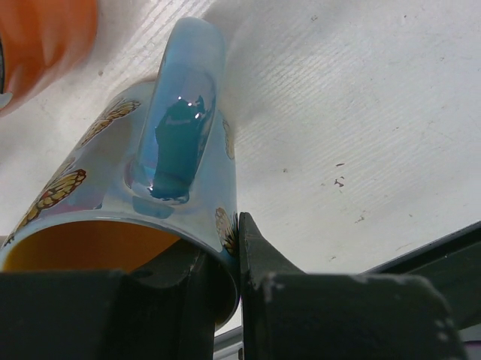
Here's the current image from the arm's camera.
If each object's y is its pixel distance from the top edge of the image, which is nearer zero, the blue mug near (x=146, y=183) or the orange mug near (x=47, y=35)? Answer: the orange mug
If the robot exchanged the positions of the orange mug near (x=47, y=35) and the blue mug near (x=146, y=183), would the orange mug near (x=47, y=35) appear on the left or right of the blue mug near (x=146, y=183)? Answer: right
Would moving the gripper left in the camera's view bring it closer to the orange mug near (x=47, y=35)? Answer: yes
